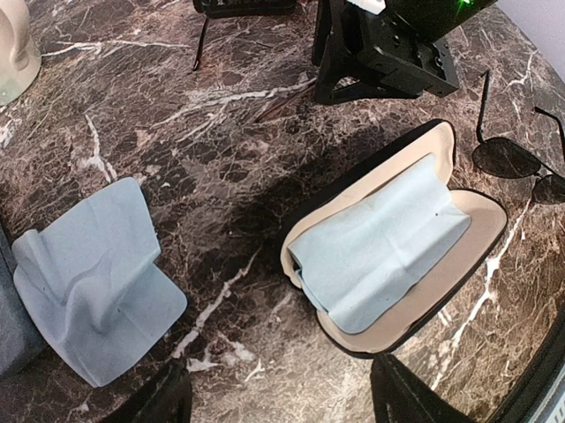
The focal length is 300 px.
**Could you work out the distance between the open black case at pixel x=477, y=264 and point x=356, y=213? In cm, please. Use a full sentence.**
From the open black case at pixel x=477, y=264 to point x=356, y=213 it is 8.6 centimetres.

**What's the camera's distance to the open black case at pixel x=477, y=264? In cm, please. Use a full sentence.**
The open black case at pixel x=477, y=264 sits 15.8 centimetres from the camera.

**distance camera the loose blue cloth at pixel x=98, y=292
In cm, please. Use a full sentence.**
The camera is separated from the loose blue cloth at pixel x=98, y=292 by 16.3 centimetres.

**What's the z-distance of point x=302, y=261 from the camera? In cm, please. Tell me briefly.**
From the lens, point x=302, y=261 is about 17.1 centimetres away.

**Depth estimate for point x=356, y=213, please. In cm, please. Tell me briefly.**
By my estimate, point x=356, y=213 is 18.9 centimetres from the camera.

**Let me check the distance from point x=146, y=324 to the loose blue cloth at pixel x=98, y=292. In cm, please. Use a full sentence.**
As the crow flies, point x=146, y=324 to the loose blue cloth at pixel x=98, y=292 is 3.7 centimetres.

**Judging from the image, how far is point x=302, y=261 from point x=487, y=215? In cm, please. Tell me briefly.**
Point x=302, y=261 and point x=487, y=215 are 14.4 centimetres apart.

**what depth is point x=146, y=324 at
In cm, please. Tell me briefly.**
The camera's distance to point x=146, y=324 comes out to 17.4 centimetres.

